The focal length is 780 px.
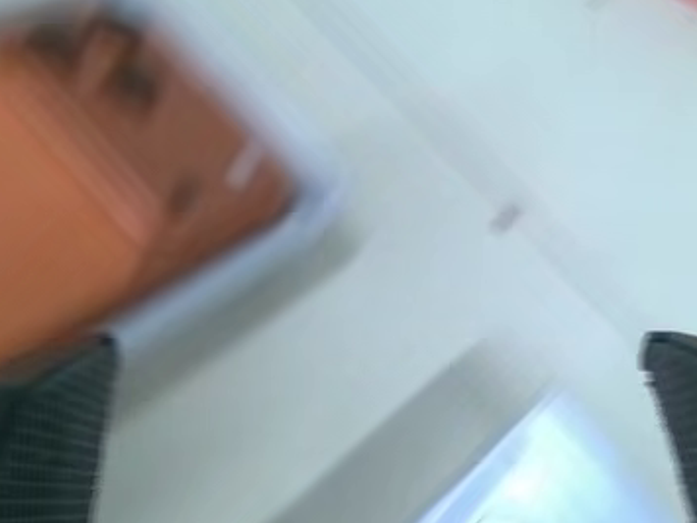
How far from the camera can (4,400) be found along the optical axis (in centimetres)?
7.1

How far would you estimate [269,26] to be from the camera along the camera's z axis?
0.258 metres

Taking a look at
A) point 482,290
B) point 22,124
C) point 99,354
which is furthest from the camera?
point 482,290

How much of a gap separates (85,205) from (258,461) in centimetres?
6.8

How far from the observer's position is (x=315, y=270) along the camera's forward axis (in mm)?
208

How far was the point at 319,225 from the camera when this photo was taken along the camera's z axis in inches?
8.38

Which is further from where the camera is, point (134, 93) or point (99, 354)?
point (134, 93)

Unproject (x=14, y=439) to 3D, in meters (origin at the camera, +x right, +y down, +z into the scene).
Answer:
(-0.030, 0.016, 0.067)

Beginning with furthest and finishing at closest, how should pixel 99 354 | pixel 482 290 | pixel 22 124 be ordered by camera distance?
1. pixel 482 290
2. pixel 22 124
3. pixel 99 354

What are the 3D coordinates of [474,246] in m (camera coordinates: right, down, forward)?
(0.038, -0.004, 0.240)

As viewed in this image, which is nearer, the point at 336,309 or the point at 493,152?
the point at 336,309

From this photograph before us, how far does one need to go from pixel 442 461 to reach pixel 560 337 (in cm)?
6.4

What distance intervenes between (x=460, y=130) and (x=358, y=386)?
112 mm

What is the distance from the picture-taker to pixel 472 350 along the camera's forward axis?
21.5cm

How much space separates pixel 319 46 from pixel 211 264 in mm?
114

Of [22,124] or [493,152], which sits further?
[493,152]

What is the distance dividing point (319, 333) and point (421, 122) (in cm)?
9.7

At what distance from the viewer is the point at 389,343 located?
204 millimetres

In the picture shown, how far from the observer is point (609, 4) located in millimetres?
365

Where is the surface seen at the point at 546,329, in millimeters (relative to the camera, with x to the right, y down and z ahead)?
(59, 20, 232)

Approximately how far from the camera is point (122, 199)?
172 millimetres

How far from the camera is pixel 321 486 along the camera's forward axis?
0.173 m

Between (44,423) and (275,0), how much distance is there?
219 millimetres
